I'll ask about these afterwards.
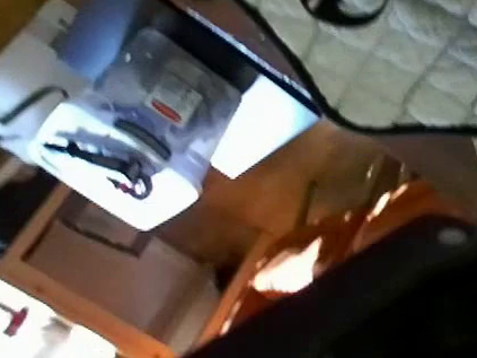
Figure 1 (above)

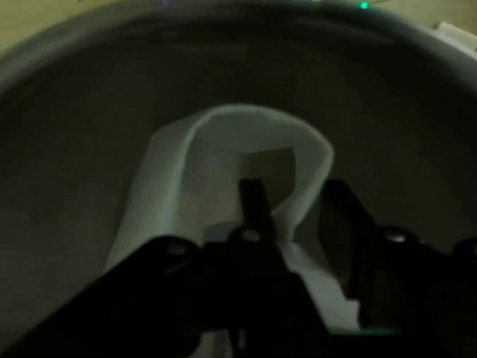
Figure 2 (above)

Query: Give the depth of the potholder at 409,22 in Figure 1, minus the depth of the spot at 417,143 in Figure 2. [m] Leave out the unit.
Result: 0.18
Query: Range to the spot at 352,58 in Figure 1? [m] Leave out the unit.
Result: 0.45
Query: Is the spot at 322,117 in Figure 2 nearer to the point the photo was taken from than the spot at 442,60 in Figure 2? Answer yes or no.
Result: No
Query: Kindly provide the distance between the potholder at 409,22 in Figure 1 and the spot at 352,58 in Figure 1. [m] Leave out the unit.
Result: 0.05
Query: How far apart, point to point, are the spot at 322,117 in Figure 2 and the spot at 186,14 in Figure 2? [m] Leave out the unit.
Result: 0.12
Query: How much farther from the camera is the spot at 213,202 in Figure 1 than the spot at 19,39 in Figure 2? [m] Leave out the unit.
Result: 3.69
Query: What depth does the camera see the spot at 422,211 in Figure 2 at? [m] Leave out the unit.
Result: 0.24
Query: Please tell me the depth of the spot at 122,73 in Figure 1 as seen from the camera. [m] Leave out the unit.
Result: 1.90
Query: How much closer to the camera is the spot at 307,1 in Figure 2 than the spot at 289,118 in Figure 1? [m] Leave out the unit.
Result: 1.86
